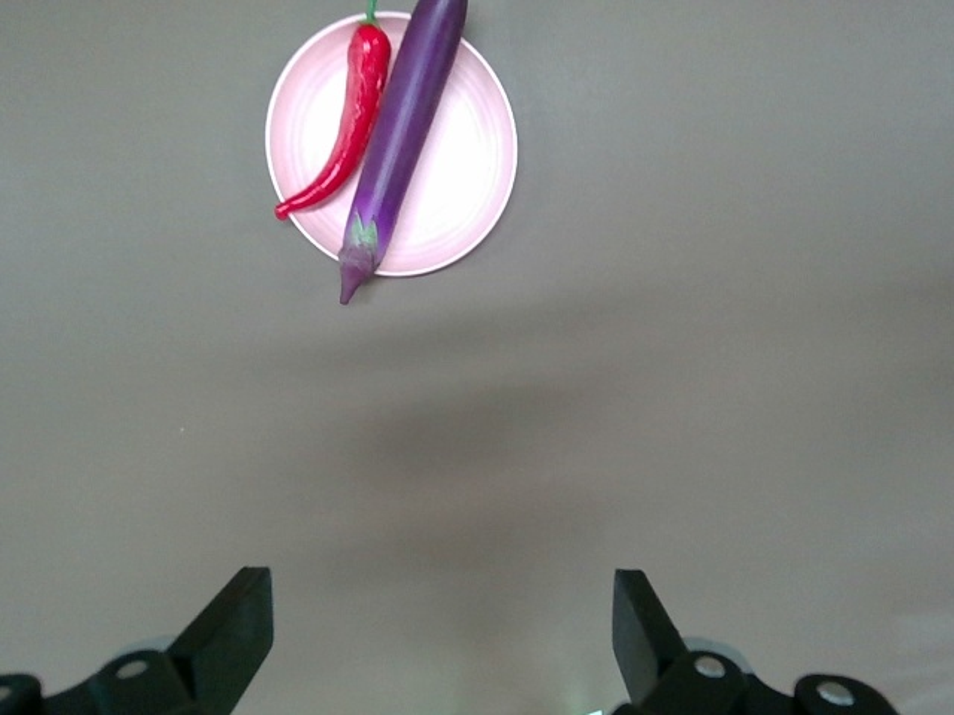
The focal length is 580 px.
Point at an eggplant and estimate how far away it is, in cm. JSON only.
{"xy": [425, 58], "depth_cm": 42.1}
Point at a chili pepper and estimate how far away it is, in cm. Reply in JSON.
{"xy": [368, 51], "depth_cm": 43.3}
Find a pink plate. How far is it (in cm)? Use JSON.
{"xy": [465, 175], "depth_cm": 47.7}
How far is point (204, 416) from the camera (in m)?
0.522
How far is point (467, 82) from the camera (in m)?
0.458
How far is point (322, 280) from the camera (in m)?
0.499
